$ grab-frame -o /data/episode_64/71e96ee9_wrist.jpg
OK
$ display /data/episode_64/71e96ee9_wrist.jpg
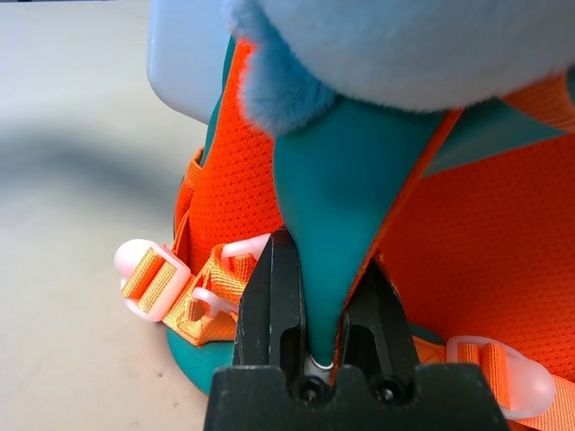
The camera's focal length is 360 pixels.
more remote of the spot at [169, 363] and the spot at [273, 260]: The spot at [169, 363].
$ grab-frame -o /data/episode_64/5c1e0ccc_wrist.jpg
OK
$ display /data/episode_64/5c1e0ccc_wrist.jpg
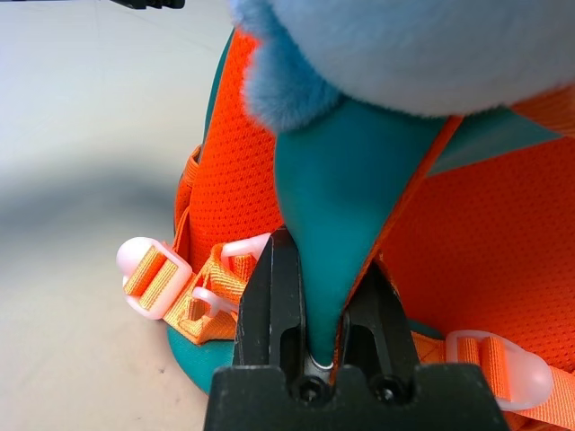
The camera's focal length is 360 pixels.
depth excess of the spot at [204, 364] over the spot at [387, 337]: 6.6 cm.
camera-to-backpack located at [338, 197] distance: 8.0 cm.
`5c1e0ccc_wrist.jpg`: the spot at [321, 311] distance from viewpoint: 8.9 cm.
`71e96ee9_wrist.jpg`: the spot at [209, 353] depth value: 14.7 cm.
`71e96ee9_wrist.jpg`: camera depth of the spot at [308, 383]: 6.6 cm.
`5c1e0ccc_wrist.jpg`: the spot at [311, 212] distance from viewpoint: 8.5 cm.
